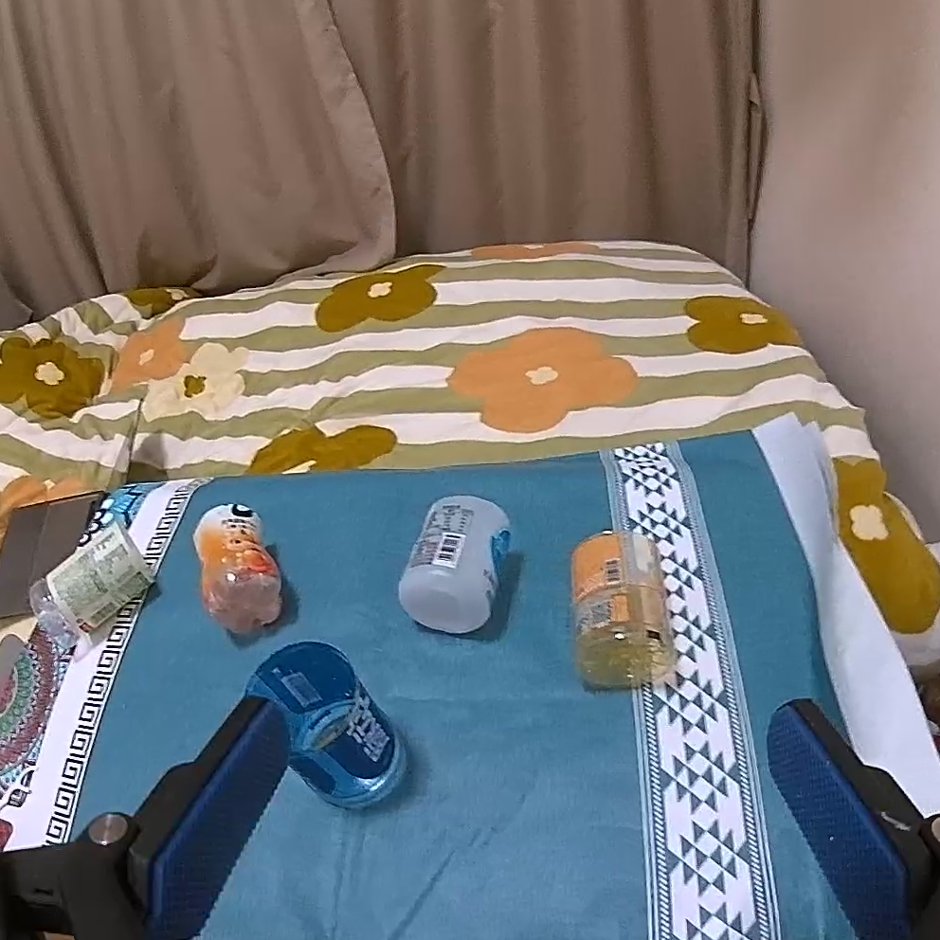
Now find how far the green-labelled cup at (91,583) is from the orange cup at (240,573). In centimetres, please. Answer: Somewhere around 17 centimetres.
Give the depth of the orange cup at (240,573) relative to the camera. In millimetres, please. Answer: Maybe 401 millimetres.
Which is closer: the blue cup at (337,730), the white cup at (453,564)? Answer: the blue cup
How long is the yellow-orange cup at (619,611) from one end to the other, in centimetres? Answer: 11 centimetres end to end.
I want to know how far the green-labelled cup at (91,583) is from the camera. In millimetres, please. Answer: Approximately 408 millimetres.
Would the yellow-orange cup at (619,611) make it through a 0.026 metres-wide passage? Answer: no
